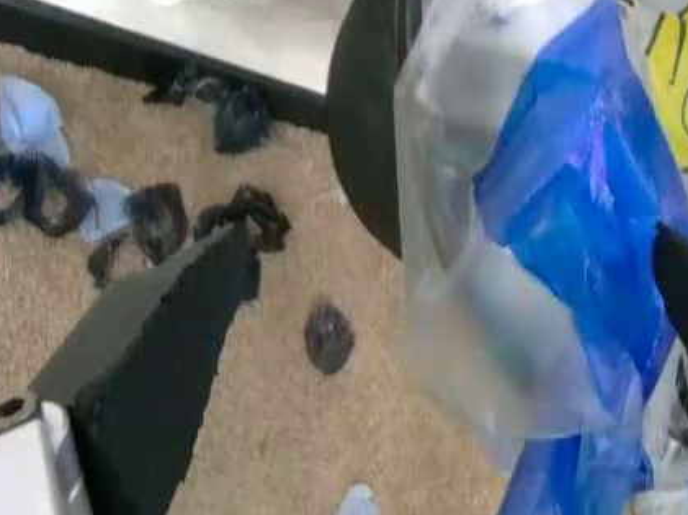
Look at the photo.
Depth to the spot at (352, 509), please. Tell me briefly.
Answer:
Seen from the camera, the spot at (352, 509) lies at a depth of 54.7 centimetres.
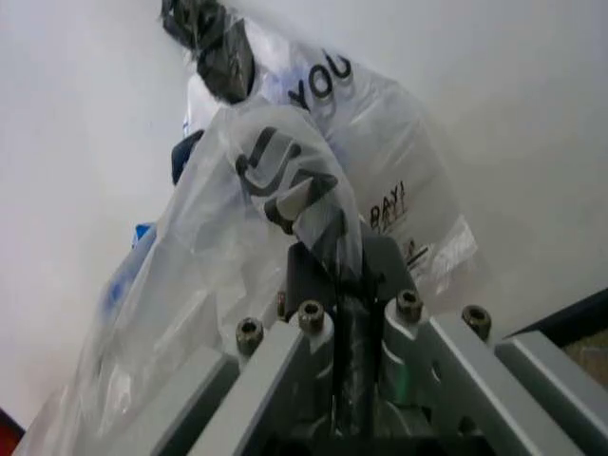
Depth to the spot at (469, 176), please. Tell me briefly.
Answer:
Seen from the camera, the spot at (469, 176) lies at a depth of 39.6 centimetres.
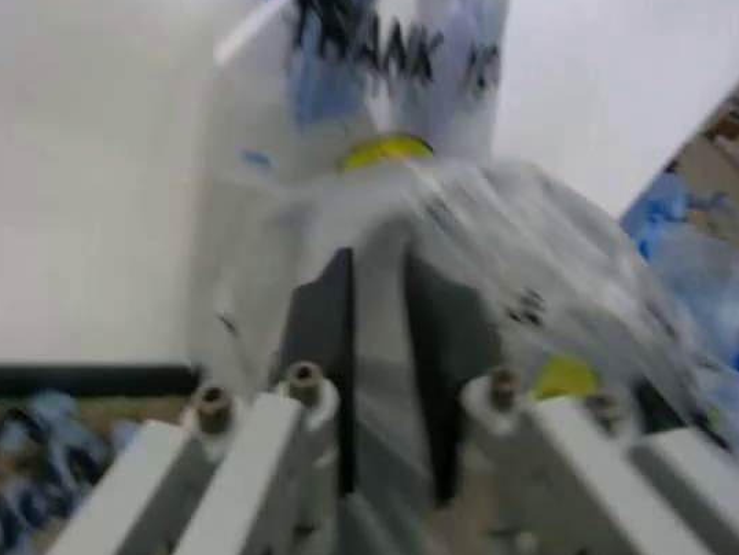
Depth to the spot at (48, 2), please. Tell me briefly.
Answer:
Seen from the camera, the spot at (48, 2) lies at a depth of 27.9 centimetres.
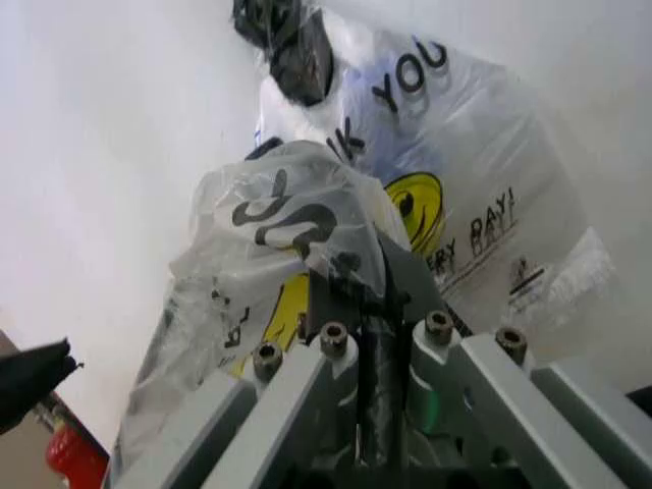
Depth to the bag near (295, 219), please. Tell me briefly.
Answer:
Seen from the camera, the bag near (295, 219) lies at a depth of 11.1 centimetres.
